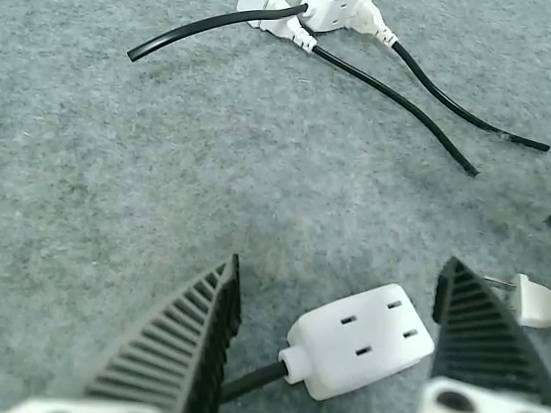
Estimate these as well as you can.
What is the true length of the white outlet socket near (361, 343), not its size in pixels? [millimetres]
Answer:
56
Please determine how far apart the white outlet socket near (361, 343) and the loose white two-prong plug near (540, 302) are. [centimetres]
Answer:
10.2
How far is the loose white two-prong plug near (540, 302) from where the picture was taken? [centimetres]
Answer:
21.0
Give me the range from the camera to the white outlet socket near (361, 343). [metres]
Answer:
0.164
